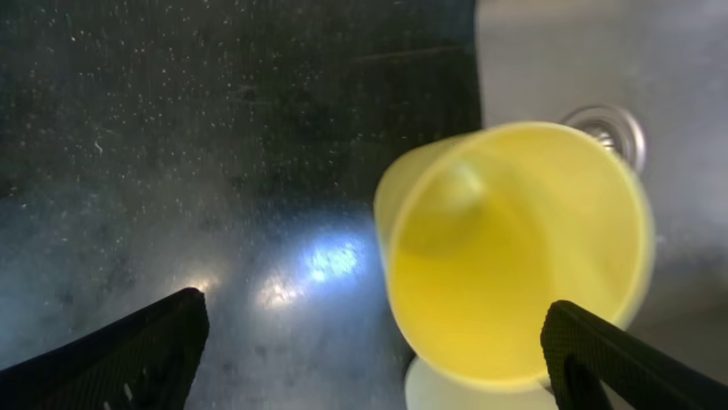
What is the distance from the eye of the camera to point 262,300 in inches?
6.82

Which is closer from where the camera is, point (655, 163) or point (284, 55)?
point (284, 55)

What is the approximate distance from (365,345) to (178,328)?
0.381ft

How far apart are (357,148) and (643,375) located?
12.9cm

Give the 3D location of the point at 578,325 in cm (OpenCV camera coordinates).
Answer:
(5.1, 2.7, 8.3)

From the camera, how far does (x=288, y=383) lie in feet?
0.61

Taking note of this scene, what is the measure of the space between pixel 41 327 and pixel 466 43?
228 millimetres

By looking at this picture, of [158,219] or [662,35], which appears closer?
[158,219]

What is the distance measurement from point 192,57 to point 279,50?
3.5 centimetres

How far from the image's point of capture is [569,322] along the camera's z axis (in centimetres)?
8.7

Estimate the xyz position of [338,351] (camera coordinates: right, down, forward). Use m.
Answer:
(-0.009, 0.072, 0.183)

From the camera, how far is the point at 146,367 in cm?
7.5

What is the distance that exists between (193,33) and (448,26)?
11.0cm

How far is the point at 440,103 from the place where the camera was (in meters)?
0.17

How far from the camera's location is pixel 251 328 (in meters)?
0.17

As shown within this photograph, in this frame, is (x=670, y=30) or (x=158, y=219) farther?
(x=670, y=30)

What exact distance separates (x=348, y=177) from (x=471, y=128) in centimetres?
6.5

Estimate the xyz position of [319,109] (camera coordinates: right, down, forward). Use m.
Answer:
(-0.016, -0.043, 0.165)

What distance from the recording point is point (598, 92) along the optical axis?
19.1cm

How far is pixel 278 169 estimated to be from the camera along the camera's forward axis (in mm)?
165

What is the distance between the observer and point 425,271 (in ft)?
0.55
